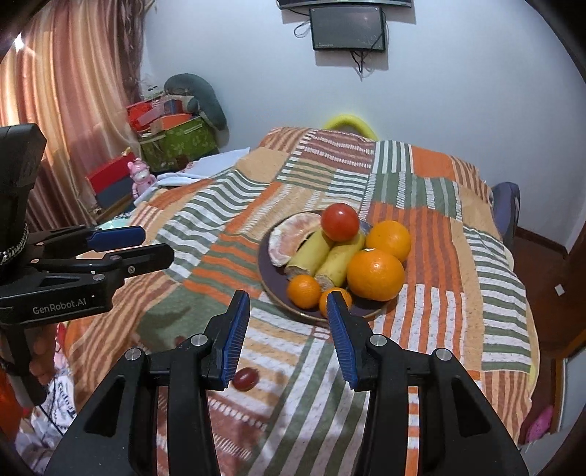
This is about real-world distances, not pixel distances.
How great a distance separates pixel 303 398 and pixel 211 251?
0.799ft

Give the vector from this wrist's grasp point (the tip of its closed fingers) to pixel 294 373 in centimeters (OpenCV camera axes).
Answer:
(0.7, 9.3, 6.9)

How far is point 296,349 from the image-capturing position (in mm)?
218

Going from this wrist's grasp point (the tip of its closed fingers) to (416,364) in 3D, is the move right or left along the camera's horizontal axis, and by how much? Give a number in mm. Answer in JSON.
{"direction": "right", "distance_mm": 46}

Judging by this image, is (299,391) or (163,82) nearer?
(299,391)

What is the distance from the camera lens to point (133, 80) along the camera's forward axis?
1.196 metres

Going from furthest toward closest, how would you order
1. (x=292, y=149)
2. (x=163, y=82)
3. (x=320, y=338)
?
(x=163, y=82) > (x=292, y=149) > (x=320, y=338)

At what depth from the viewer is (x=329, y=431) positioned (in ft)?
0.492

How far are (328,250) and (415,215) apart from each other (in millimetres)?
202

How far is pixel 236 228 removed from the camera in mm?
364

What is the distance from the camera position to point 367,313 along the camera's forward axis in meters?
0.228

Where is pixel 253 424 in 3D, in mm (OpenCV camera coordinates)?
(-30, 165, 156)

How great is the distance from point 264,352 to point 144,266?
0.502ft

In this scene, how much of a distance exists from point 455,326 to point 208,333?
0.900 ft

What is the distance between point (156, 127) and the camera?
1.177 m

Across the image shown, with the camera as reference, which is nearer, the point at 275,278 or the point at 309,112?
the point at 275,278

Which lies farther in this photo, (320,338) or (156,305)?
(156,305)

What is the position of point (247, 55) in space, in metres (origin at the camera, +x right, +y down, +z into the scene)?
(-0.248, -1.198, 1.062)

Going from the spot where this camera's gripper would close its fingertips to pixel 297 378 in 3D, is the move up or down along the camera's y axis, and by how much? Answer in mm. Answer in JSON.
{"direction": "down", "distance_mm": 96}

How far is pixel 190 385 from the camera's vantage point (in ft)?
0.177

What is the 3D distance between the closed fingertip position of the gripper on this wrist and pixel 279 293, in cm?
12.6

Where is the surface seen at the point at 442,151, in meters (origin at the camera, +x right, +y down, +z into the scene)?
(0.912, -0.533, 1.009)

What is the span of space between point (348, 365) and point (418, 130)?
1369mm

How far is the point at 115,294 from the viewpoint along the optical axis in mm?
291

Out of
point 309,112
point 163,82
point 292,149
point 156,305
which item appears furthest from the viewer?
point 163,82

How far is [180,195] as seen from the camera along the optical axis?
1.429 ft

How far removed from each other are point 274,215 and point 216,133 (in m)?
1.504
